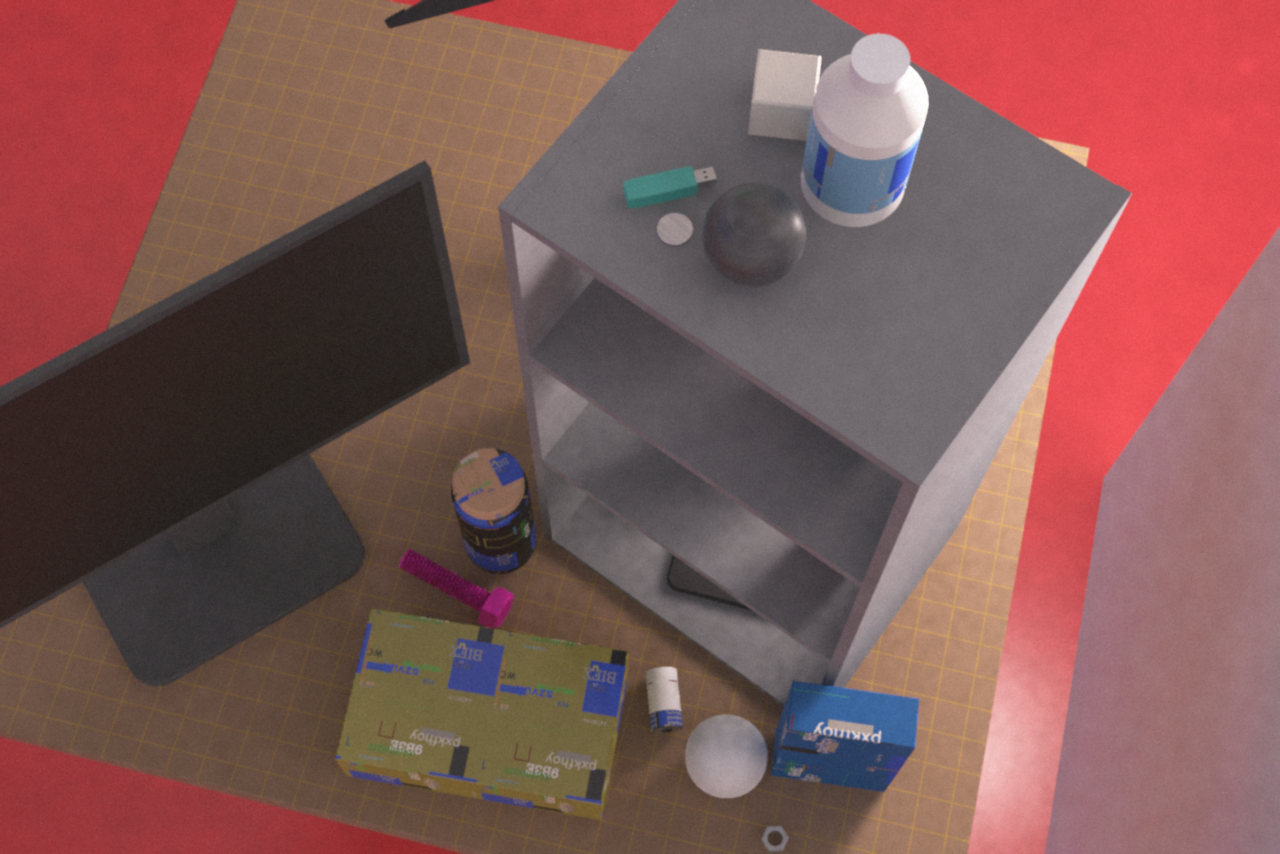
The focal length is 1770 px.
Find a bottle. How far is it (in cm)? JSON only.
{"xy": [863, 133], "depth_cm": 91.8}
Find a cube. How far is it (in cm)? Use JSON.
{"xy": [783, 94], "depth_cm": 99.1}
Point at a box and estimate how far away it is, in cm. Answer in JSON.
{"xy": [484, 713], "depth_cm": 141.4}
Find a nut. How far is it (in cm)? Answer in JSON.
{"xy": [780, 833], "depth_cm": 143.9}
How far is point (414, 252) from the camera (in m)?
1.289
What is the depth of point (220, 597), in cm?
151.0
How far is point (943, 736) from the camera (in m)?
1.478
